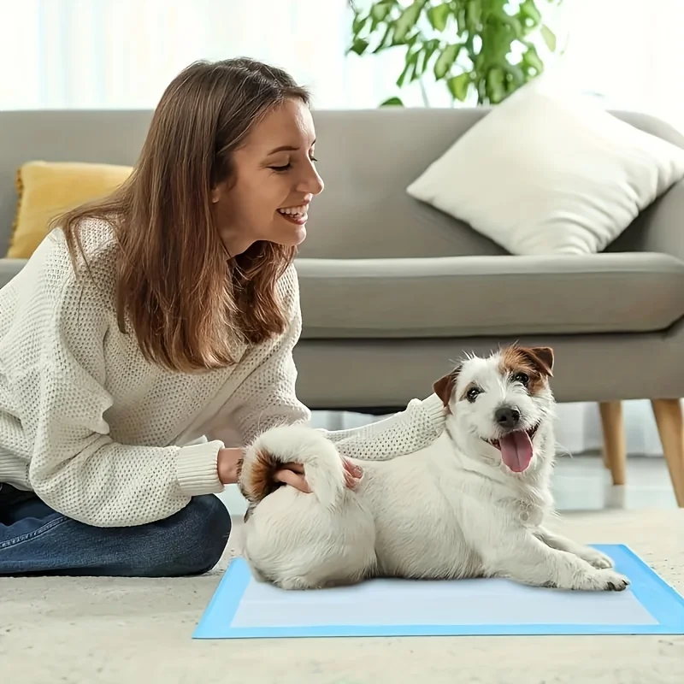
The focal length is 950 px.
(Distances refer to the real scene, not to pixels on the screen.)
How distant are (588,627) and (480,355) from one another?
0.89 m

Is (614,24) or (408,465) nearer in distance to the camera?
(408,465)

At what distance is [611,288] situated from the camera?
186cm

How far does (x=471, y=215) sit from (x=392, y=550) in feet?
4.51

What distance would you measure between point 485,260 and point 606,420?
23.1 inches

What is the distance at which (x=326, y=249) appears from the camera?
99.9 inches

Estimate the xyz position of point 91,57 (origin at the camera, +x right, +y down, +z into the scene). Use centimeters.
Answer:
(-87, -99, 331)

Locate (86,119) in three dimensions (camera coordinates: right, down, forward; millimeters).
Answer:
(-701, -612, 2607)

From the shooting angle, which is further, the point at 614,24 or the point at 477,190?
the point at 614,24

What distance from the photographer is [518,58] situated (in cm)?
317

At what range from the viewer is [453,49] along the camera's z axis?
9.99ft

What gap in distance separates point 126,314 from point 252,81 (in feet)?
1.18

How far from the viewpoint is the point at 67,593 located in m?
1.28

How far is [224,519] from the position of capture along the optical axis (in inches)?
55.9

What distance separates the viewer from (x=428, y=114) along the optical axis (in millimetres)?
2629

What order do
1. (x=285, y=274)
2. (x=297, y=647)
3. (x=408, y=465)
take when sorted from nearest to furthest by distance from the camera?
1. (x=297, y=647)
2. (x=408, y=465)
3. (x=285, y=274)

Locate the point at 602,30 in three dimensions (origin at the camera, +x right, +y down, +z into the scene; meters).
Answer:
(0.86, -1.04, 3.15)

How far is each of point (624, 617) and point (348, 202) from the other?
1.66 meters

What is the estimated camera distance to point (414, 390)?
1868 mm

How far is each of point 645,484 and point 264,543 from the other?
4.70 feet

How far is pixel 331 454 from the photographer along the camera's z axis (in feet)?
3.62

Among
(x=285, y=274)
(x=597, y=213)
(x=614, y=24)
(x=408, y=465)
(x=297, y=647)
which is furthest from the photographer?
(x=614, y=24)
